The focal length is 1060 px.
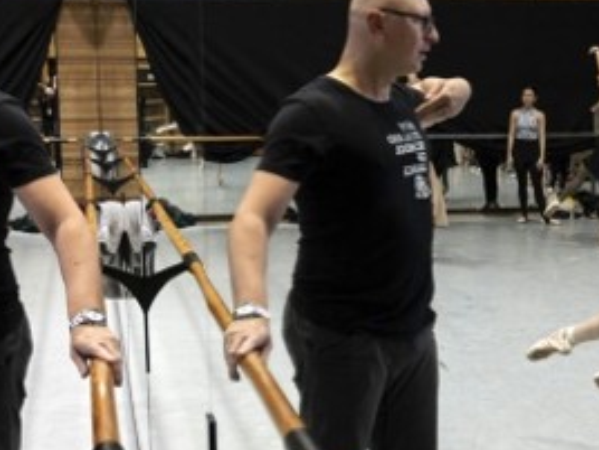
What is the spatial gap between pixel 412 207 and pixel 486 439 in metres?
2.27

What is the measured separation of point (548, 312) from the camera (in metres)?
6.73

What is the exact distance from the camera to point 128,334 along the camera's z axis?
6.02 meters

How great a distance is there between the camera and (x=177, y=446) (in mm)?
4367

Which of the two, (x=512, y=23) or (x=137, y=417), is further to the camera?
(x=512, y=23)

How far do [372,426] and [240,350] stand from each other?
24.1 inches

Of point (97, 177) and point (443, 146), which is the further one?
point (443, 146)

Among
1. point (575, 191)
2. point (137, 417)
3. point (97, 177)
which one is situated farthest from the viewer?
point (575, 191)

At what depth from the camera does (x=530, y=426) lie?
4449 mm

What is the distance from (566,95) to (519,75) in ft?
2.08

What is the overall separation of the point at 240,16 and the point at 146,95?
11.4 ft

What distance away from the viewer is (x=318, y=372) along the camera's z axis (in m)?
2.31

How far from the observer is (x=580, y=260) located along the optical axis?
876 centimetres

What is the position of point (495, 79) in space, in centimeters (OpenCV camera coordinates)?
(225, -167, 1199)

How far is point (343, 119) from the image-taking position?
220cm

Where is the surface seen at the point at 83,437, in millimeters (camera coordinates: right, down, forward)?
(-880, 880, 4504)

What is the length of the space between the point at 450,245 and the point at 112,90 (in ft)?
13.9

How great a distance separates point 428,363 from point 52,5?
9970mm

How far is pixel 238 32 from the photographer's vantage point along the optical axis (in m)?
11.1

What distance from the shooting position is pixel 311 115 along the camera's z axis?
7.18 ft

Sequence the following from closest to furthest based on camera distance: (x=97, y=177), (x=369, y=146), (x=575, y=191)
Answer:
(x=369, y=146) → (x=97, y=177) → (x=575, y=191)

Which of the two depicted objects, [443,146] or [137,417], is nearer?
[137,417]

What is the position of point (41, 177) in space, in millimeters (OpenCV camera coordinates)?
(-494, -91, 2127)
